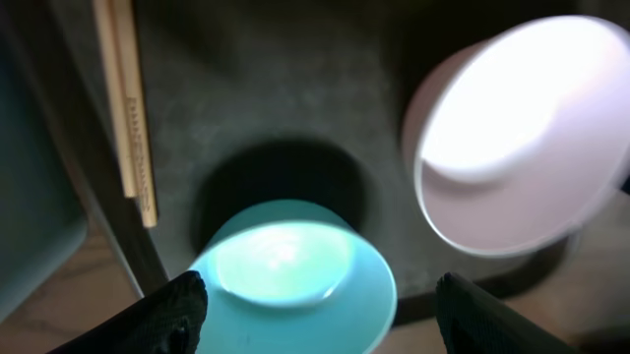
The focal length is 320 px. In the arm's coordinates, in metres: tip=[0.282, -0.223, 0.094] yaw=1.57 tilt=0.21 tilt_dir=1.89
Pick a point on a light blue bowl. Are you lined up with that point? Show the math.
Light blue bowl: at (340, 325)
Going straight down, the gripper lands at: (282, 171)
Offset right in the picture ≈ 0.032 m
Offset up in the picture ≈ -0.102 m
Picture right, in the arm's axes = (cos(yaw), sin(yaw)) = (cos(1.57), sin(1.57)) = (0.001, 1.000)
Picture up, in the arm's axes = (-sin(yaw), cos(yaw)) = (-1.000, 0.001)
Move = offset right × picture right + offset up × picture up = 0.032 × (0.001, 1.000) + (-0.102) × (-1.000, 0.001) = (0.102, 0.032) m
Target = tip + move = (0.282, -0.223) + (0.102, 0.032) = (0.384, -0.191) m
Distance to move = √(0.102² + 0.032²) = 0.107 m
Lined up (within 0.02 m)? 0.107 ≥ 0.02, so no
